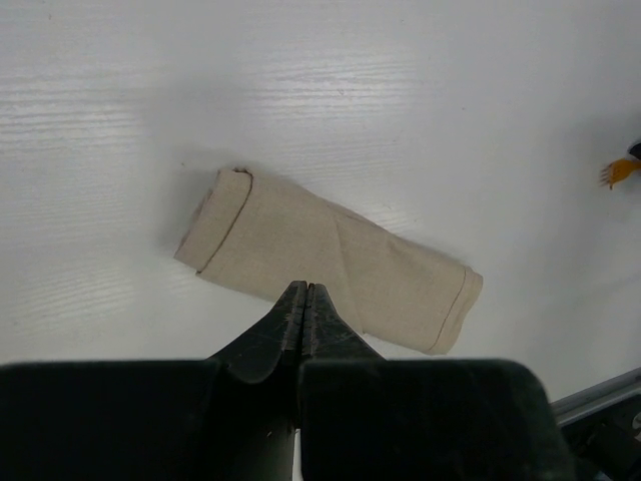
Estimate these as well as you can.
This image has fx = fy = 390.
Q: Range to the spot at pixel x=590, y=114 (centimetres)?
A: 36.7
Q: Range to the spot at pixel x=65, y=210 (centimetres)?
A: 23.8
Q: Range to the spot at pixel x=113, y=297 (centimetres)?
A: 26.2
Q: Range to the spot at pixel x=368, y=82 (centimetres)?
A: 28.2
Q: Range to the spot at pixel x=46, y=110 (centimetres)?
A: 22.0
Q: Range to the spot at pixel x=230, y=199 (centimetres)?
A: 23.8
